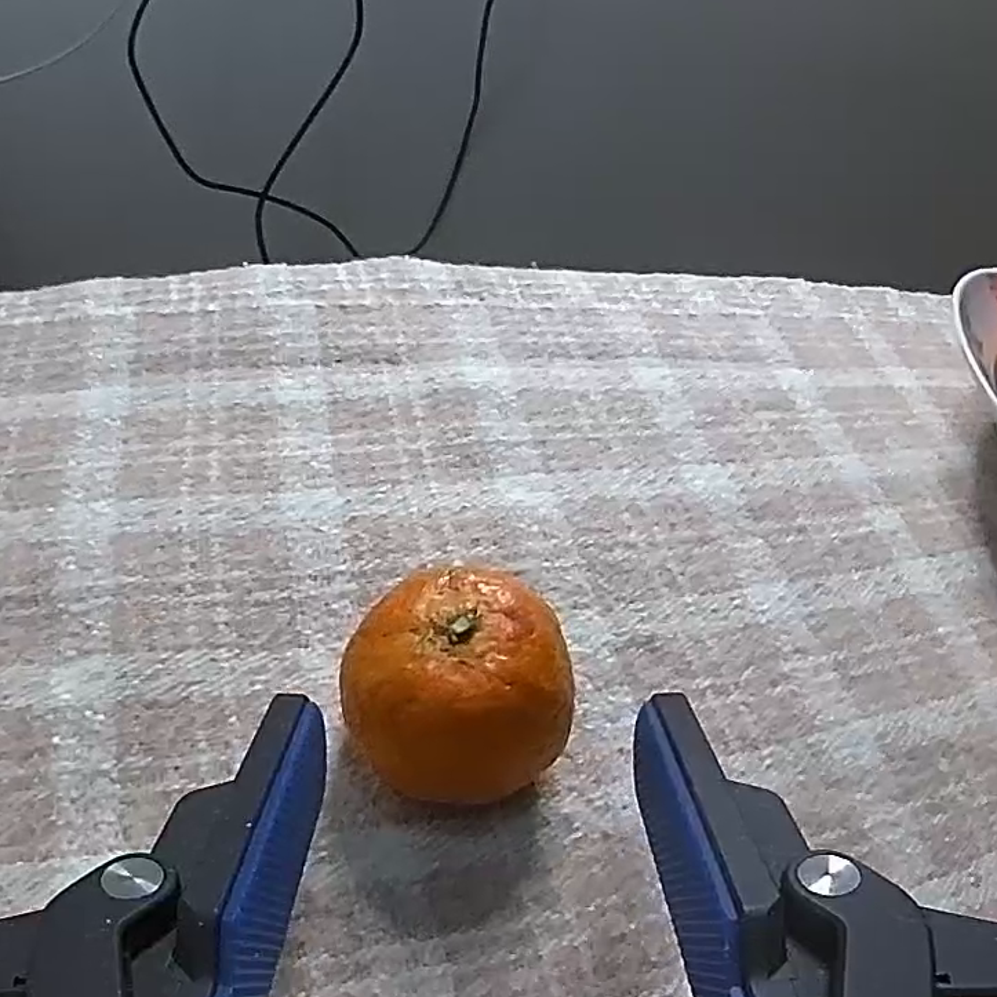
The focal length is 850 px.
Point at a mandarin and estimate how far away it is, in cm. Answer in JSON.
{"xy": [458, 686], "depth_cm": 12.4}
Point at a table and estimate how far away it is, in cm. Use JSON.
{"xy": [13, 520], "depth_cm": 16.1}
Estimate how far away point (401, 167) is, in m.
0.510
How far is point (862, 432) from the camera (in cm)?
23.7
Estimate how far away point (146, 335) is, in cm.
20.7
